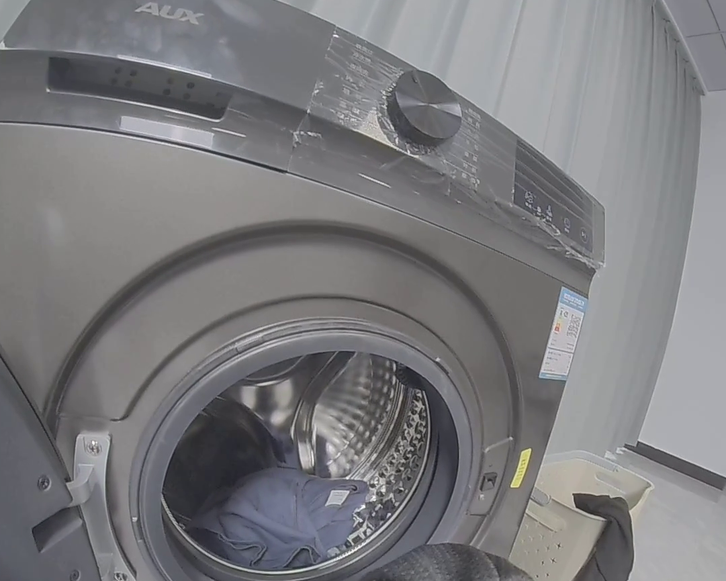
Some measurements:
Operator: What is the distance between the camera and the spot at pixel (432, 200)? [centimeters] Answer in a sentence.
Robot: In this image, the depth of the spot at pixel (432, 200) is roughly 27.9 cm.
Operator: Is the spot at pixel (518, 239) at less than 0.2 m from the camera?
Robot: no
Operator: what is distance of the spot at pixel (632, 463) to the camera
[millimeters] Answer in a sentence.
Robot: In camera coordinates, the spot at pixel (632, 463) has a depth of 1586 mm.
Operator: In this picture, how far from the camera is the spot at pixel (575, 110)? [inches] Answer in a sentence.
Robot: Relative to the camera, the spot at pixel (575, 110) sits at a depth of 44.5 in.
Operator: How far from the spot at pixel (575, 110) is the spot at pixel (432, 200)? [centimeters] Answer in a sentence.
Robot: The segment joining the spot at pixel (432, 200) and the spot at pixel (575, 110) has a length of 128.1 cm.
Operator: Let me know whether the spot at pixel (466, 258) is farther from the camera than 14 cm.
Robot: yes
